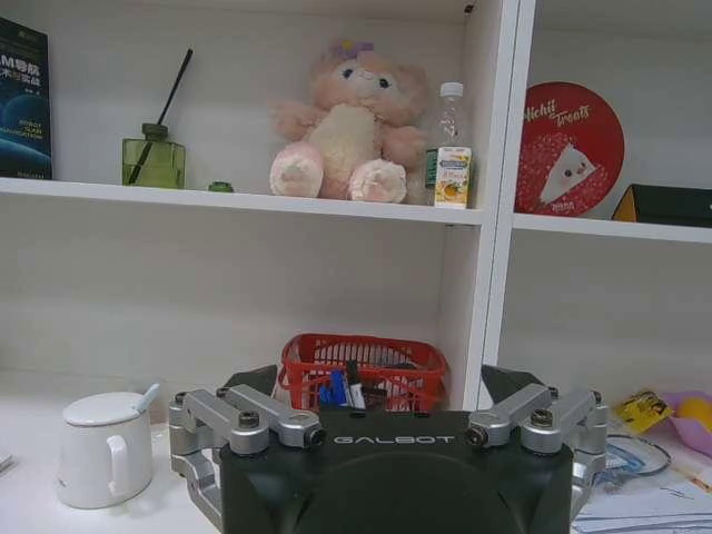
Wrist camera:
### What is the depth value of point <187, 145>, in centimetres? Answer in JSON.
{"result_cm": 76.4}

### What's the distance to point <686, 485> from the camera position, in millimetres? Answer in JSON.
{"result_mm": 557}

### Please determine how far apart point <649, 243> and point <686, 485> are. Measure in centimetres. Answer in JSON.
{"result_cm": 39.9}

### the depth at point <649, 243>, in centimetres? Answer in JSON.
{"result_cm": 76.8}

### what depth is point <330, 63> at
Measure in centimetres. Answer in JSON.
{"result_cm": 68.4}

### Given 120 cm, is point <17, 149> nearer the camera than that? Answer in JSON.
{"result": true}

